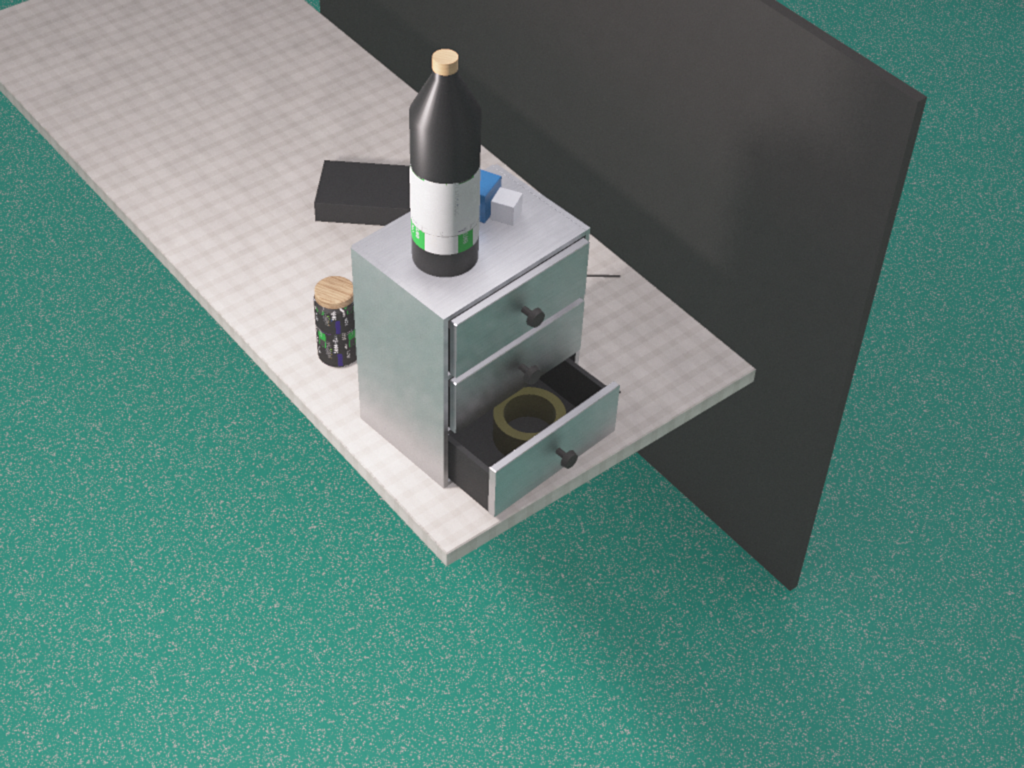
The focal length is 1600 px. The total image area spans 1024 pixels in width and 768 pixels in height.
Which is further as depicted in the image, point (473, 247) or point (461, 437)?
point (461, 437)

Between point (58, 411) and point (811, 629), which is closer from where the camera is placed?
point (811, 629)

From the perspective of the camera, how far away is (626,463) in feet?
10.792

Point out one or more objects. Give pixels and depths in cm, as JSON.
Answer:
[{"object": "cube", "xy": [506, 206], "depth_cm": 212.4}, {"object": "bottle", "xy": [445, 171], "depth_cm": 194.3}]

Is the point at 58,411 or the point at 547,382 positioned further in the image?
the point at 58,411

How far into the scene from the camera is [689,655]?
9.732ft

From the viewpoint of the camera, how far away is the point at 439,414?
84.70 inches

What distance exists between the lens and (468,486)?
2.224m

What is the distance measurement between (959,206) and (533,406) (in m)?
1.955

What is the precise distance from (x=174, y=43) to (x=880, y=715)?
1797 mm

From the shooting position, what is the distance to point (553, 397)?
2.303 meters

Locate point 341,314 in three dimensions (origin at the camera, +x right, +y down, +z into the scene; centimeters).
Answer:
(-24.9, -10.1, 232.9)

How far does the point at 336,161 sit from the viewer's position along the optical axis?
269.3 centimetres

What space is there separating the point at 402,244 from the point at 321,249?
1.689ft

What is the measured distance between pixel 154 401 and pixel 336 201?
945mm

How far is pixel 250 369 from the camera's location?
135.54 inches

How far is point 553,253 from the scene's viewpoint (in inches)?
83.30

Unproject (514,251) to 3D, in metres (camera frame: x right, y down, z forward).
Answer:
(0.003, -0.175, 2.109)
